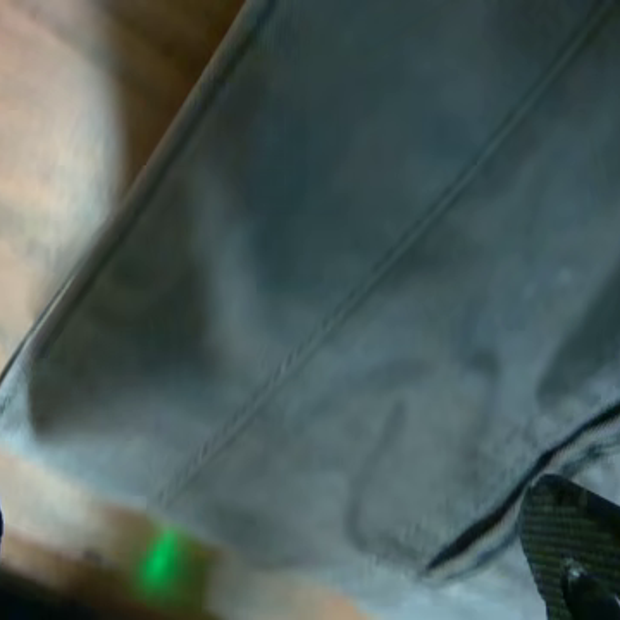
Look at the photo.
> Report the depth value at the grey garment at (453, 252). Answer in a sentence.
The distance from the camera to the grey garment at (453, 252) is 0.092 m.
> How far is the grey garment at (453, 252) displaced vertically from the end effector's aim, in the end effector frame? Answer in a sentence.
In the gripper frame, the vertical correction needed to align with the grey garment at (453, 252) is 0.041 m up.
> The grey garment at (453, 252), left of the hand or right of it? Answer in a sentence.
Relative to the gripper, the grey garment at (453, 252) is on the right.
